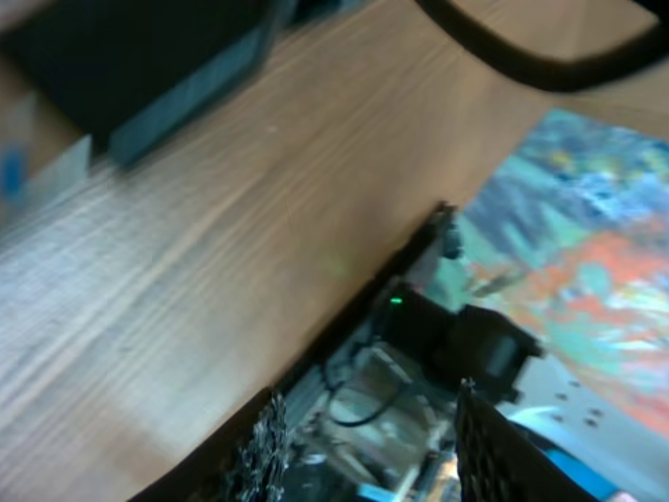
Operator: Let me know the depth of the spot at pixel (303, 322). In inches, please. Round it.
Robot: It's roughly 16in from the lens.
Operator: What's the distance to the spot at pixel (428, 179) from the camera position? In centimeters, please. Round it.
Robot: I'd estimate 48cm.
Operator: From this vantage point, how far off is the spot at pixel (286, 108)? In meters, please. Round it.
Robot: Roughly 0.28m.
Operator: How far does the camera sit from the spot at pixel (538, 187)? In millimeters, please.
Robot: About 936mm from the camera.
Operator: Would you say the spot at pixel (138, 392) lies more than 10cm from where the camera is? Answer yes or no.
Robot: yes
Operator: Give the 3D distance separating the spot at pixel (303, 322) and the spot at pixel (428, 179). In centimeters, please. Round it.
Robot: Best guess: 20cm.
